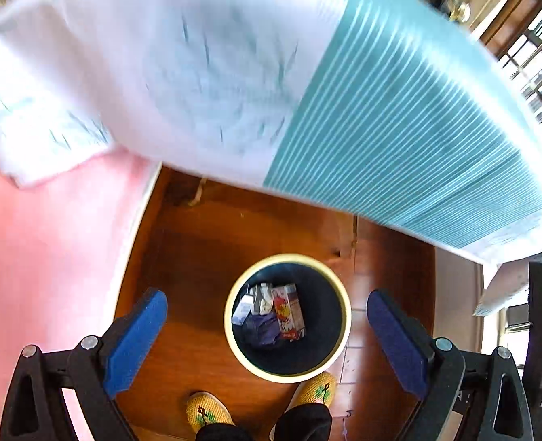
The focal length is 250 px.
Which one is deeper in the image, the spot at (305, 113) or the spot at (287, 268)? -> spot at (287, 268)
Estimate, in the real 3D scene, the distance from the spot at (305, 113) to the spot at (188, 112). Answer in centimetres. Just the number. -> 6.4
Camera distance of the spot at (188, 112), in centimetres? Just the number. -> 12.5
